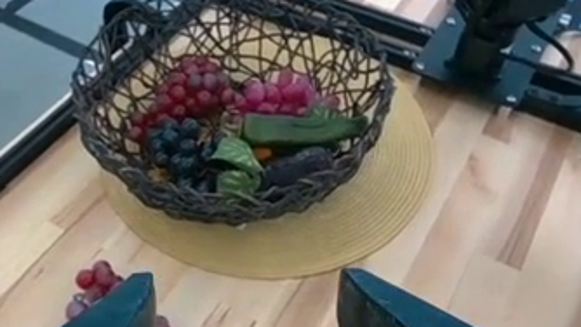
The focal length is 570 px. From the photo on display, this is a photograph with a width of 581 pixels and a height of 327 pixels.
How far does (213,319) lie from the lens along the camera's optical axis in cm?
49.6

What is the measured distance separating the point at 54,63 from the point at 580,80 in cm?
173.0

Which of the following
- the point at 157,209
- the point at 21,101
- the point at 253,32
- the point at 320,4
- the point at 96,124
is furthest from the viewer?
the point at 21,101

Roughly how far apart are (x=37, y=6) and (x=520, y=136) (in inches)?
81.07

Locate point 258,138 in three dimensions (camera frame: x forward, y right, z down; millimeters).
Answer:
(553, -33, -24)

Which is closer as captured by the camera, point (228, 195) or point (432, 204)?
point (228, 195)

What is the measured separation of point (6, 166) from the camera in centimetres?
57.1

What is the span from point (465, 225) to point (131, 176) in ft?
1.09

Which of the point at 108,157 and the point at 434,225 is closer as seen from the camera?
the point at 108,157

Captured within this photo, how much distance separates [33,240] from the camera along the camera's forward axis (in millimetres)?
527

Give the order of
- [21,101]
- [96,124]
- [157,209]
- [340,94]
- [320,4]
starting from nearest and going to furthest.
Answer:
[157,209], [96,124], [340,94], [320,4], [21,101]

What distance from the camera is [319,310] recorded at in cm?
51.4

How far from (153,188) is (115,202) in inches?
4.00

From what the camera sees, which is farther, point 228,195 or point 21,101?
point 21,101

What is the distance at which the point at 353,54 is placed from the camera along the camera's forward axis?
632 millimetres

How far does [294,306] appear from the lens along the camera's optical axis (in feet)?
1.69

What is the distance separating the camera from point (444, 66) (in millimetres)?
716

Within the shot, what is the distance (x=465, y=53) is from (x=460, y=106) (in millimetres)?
62

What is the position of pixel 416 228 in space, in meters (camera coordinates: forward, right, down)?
(0.584, 0.121, 0.066)

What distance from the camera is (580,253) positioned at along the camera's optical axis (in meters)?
0.58

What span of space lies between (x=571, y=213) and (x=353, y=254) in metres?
0.23

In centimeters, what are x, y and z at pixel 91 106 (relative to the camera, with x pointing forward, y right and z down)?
(54.7, -20.0, -5.7)

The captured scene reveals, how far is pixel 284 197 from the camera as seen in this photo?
493mm
